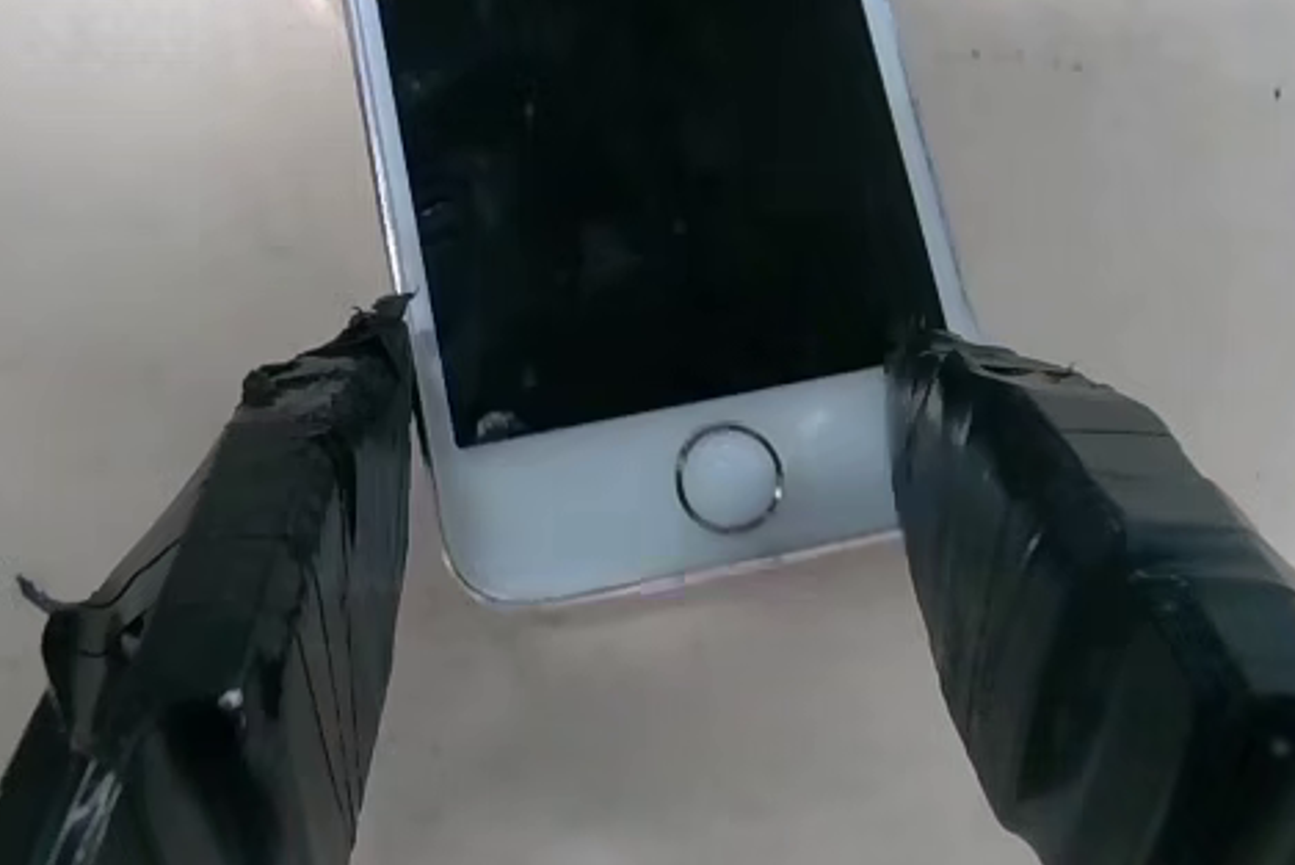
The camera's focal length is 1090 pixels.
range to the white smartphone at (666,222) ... 4 inches
